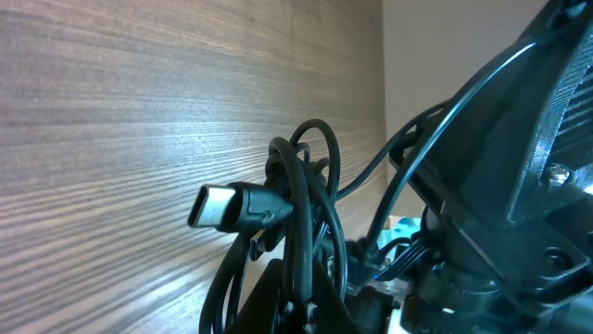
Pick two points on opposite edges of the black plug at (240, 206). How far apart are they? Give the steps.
Real size: about 1.4 cm
Endpoints: (239, 231), (242, 183)
Size in the image = sqrt((242 - 239)^2 + (231 - 183)^2) = 48 px
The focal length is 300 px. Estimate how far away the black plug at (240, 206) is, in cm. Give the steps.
Distance from the camera = focal length * real size / size in the image = 300 * 1.4 / 48 = 8.8 cm
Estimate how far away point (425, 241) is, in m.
0.188
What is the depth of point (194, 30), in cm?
32.8
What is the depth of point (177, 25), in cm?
31.1
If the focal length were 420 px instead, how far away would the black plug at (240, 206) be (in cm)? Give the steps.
Distance from the camera = focal length * real size / size in the image = 420 * 1.4 / 48 = 12.2 cm
